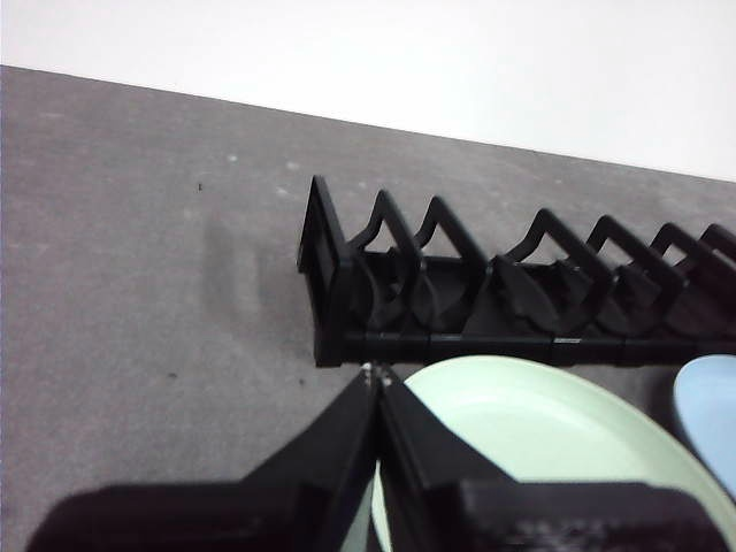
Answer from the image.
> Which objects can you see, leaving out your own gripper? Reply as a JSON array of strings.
["dish rack", "green plate", "blue plate", "grey tabletop"]
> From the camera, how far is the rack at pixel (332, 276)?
299 millimetres.
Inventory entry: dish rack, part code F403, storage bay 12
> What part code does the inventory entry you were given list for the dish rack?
F403
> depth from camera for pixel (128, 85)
658 millimetres.
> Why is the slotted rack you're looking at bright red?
The rack isn't red; it's black.
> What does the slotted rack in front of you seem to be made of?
Plastic
